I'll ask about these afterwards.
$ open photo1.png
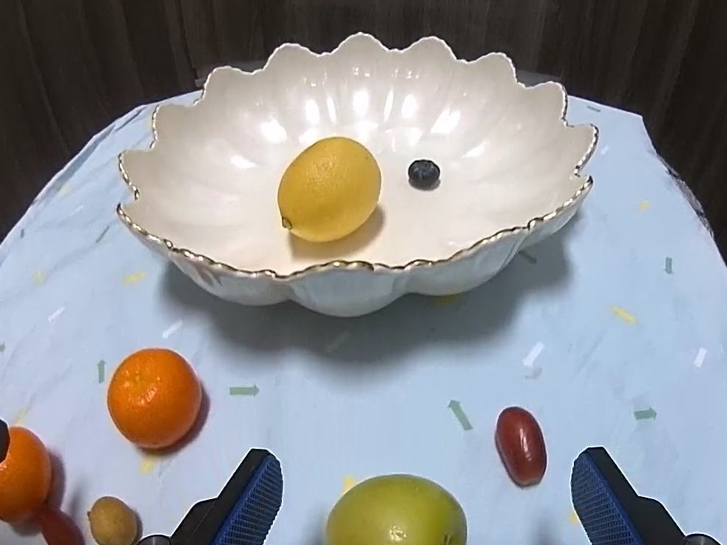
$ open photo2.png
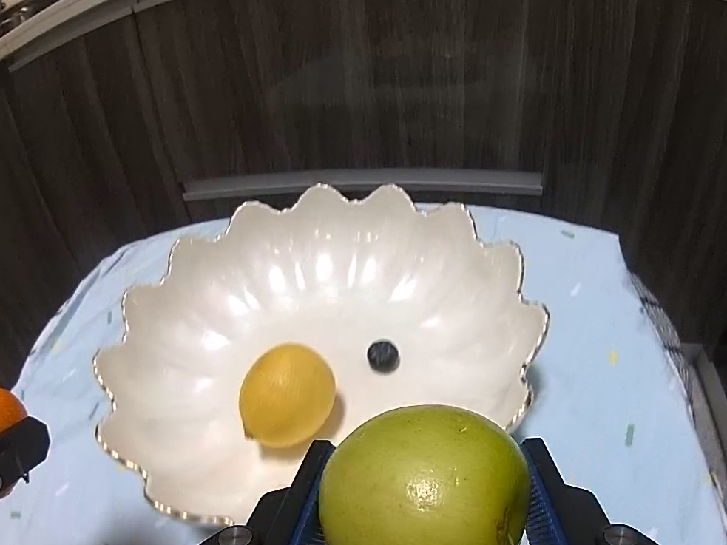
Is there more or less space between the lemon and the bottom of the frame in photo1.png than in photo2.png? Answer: More
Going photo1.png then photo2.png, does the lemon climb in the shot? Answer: No
